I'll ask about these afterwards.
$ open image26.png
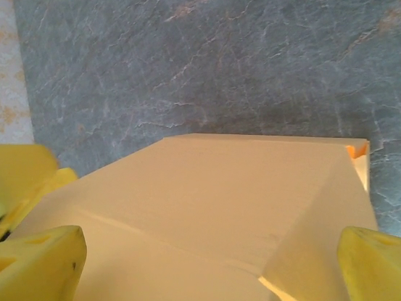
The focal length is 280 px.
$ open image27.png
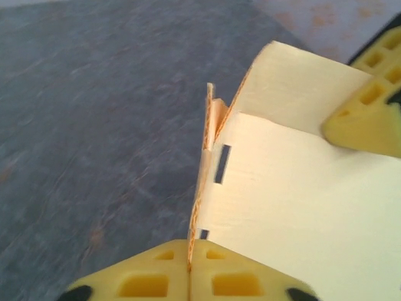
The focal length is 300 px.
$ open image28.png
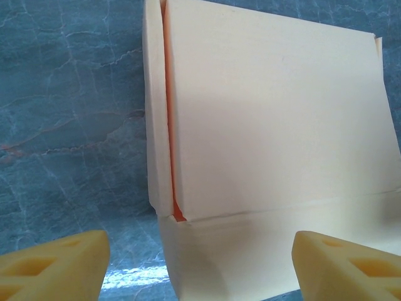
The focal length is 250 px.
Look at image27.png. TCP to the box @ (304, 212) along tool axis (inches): 2.6
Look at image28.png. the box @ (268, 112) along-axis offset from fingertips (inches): 1.8
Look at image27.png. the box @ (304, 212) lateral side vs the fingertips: right
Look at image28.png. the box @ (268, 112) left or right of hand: right
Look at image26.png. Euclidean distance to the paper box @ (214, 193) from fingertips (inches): 1.6
